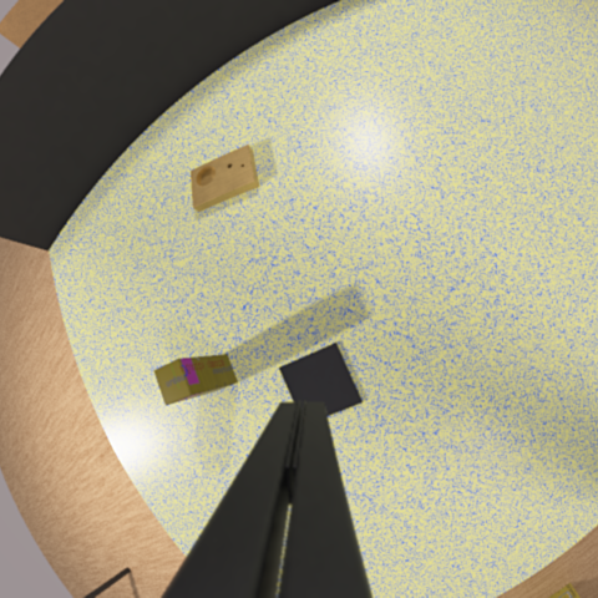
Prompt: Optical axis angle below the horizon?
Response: 72 degrees.

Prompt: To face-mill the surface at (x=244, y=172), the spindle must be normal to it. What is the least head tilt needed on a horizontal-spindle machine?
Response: 89 degrees.

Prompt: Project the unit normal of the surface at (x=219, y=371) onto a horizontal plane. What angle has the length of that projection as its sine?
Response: 90 degrees.

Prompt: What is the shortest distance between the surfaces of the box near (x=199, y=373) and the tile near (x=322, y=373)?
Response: 2.1 inches.

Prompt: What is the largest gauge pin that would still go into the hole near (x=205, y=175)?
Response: 1.2 inches.

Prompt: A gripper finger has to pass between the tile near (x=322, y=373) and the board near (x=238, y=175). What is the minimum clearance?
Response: 8.0 inches.

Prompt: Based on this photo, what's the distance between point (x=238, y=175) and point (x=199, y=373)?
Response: 9.0 inches.

